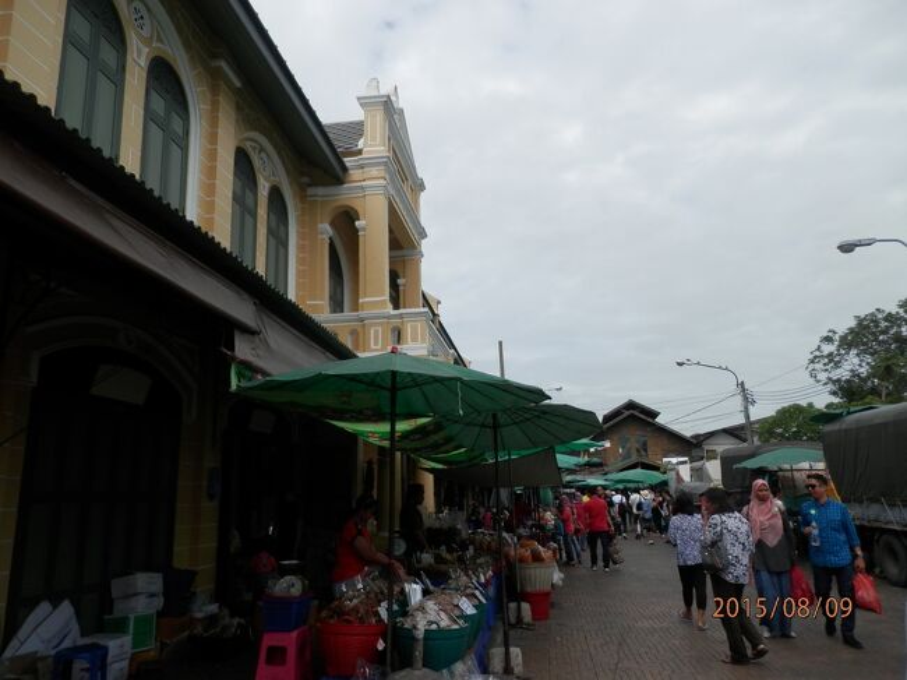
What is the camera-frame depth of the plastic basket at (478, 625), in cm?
575.0
